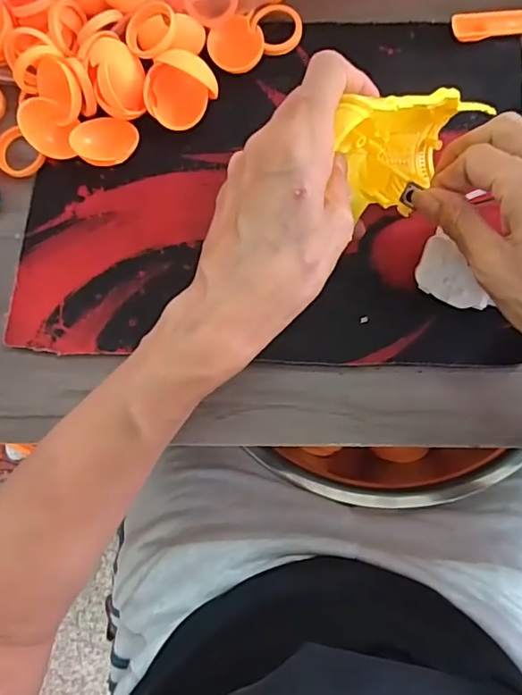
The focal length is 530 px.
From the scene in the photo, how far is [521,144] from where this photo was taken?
0.26 m

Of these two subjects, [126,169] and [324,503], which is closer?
[126,169]

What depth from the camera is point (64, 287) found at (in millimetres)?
342

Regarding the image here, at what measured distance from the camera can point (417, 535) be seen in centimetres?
44.7

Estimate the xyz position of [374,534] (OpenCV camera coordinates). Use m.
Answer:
(0.095, 0.157, 0.445)

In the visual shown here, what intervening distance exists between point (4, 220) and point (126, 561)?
29.5cm

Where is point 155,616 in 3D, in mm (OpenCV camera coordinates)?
(-82, 208, 410)

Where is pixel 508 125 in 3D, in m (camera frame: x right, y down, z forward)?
(0.121, -0.108, 0.259)

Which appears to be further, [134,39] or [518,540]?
[518,540]

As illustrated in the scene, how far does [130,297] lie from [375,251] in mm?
157

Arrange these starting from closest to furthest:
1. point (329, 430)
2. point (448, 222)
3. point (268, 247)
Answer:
point (268, 247), point (448, 222), point (329, 430)

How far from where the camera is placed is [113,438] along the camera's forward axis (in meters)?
0.24

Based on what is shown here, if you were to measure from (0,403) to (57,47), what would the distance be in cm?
22.9

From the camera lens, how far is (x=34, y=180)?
1.169 ft

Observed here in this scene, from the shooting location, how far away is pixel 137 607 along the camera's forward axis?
1.387 feet

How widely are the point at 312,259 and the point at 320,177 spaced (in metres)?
0.04

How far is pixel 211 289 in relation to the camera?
235 millimetres

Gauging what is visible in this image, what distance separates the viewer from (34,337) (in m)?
0.34

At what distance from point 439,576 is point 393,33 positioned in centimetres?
38.9

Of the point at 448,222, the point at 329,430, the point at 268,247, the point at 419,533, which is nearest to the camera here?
the point at 268,247

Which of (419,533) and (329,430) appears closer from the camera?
(329,430)

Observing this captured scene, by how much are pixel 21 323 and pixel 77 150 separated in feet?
0.38

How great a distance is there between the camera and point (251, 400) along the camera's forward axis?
32.5 centimetres
